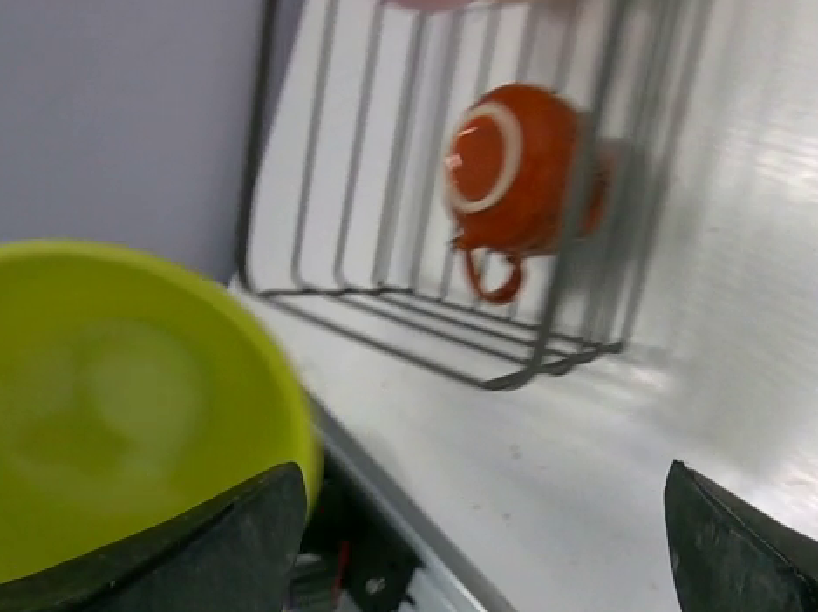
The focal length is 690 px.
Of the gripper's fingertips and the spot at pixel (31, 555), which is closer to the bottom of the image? the spot at pixel (31, 555)
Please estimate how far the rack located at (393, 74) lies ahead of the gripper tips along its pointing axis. 0.42 meters
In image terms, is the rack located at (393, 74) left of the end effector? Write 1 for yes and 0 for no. 1
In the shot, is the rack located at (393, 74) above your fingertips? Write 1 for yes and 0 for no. 1
